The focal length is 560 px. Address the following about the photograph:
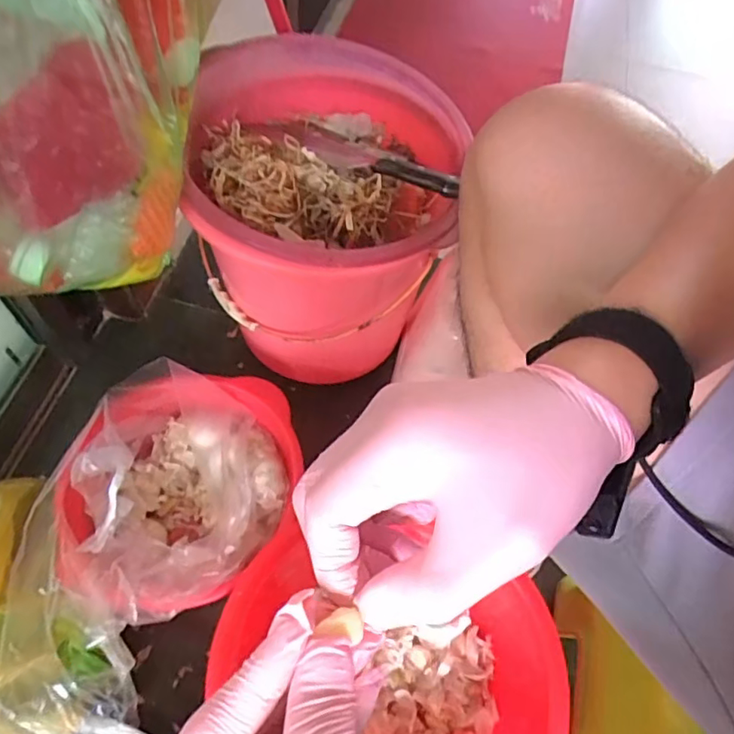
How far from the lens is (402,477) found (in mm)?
203

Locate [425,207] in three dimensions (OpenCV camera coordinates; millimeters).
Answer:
(72, -196, 692)

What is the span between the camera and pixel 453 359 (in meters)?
0.725

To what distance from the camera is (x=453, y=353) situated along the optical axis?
72.0 cm

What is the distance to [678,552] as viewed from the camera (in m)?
0.366

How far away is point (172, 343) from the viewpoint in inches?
35.94

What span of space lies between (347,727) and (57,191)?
33.1 cm

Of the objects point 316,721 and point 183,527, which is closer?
point 316,721

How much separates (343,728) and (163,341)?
81.8 cm

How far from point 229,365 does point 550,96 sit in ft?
2.098

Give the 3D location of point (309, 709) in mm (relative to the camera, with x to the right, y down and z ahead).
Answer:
(-18, 106, 174)

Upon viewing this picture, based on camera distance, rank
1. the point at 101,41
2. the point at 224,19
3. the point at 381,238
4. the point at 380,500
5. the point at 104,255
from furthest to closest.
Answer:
the point at 224,19 → the point at 381,238 → the point at 104,255 → the point at 101,41 → the point at 380,500

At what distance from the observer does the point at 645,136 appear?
359 millimetres

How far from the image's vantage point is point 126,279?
45.6 centimetres

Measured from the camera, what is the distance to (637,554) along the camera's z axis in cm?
38.7

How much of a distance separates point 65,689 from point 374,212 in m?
0.537

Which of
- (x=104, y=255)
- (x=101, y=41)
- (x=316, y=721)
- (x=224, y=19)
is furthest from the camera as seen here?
(x=224, y=19)

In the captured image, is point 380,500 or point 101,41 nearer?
point 380,500

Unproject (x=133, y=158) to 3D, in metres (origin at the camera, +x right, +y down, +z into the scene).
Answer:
(-0.158, -0.140, 0.380)

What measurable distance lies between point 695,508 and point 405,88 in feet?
1.913

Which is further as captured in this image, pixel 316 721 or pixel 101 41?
pixel 101 41

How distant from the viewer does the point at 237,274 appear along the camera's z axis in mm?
711

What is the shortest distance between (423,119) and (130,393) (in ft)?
1.637
